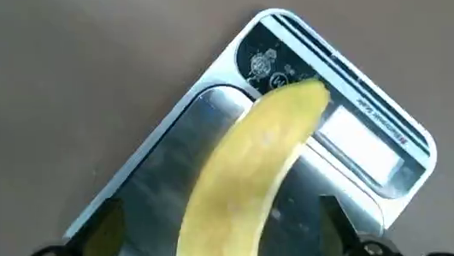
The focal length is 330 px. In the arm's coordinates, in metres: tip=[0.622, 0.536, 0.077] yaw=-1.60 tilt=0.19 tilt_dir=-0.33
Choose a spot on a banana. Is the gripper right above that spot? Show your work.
Banana: pixel (242, 175)
Spot straight below the gripper: (224, 198)
Gap right in the picture ~ 0.010 m
Gap up in the picture ~ 0.010 m
Picture right, in the arm's axes = (cos(yaw), sin(yaw)) = (cos(-1.60), sin(-1.60)) = (-0.029, -1.000)
Picture up, in the arm's axes = (-sin(yaw), cos(yaw)) = (1.000, -0.029)
Move = gap right * picture right + gap up * picture up = 0.010 * (-0.029, -1.000) + 0.010 * (1.000, -0.029) = (0.010, -0.010) m
Target = tip + move = (0.622, 0.536) + (0.010, -0.010) = (0.632, 0.526) m
Length of the move = sqrt(0.010**2 + (-0.010)**2) = 0.014 m
Lined up (within 0.02 m)? 0.014 < 0.02, so yes
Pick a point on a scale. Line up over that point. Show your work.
Scale: pixel (369, 156)
Spot straight below the gripper: (224, 198)
Gap right in the picture ~ 0.089 m
Gap up in the picture ~ 0.012 m
Picture right, in the arm's axes = (cos(yaw), sin(yaw)) = (cos(-1.60), sin(-1.60)) = (-0.029, -1.000)
Picture up, in the arm's axes = (-sin(yaw), cos(yaw)) = (1.000, -0.029)
Move = gap right * picture right + gap up * picture up = 0.089 * (-0.029, -1.000) + 0.012 * (1.000, -0.029) = (0.009, -0.089) m
Target = tip + move = (0.622, 0.536) + (0.009, -0.089) = (0.631, 0.447) m
Length of the move = sqrt(0.009**2 + (-0.089)**2) = 0.089 m
Already lined up (within 0.02 m)? 0.089 >= 0.02, so no
